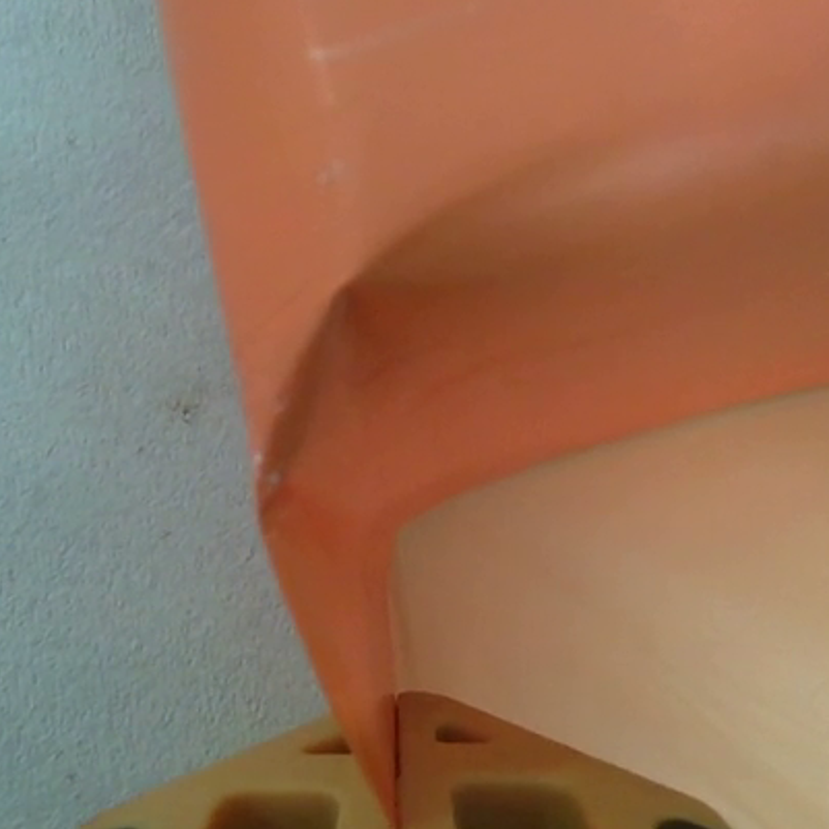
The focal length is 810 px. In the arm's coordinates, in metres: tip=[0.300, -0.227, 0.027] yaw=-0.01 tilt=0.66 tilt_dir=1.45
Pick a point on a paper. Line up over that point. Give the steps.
Paper: pixel (602, 261)
Going straight down, the gripper lands at: (387, 722)
Offset right in the picture ≈ 0.028 m
Offset up in the picture ≈ 0.060 m
Picture right, in the arm's axes = (cos(yaw), sin(yaw)) = (cos(-0.01), sin(-0.01)) = (1.000, -0.010)
Picture up, in the arm's axes = (-sin(yaw), cos(yaw)) = (0.010, 1.000)
Move = offset right · picture right + offset up · picture up = 0.028 · (1.000, -0.010) + 0.060 · (0.010, 1.000) = (0.029, 0.060) m
Target = tip + move = (0.300, -0.227) + (0.029, 0.060) = (0.329, -0.167) m
Distance to move = √(0.029² + 0.060²) = 0.067 m
Already lined up (within 0.02 m)? 0.067 ≥ 0.02, so no
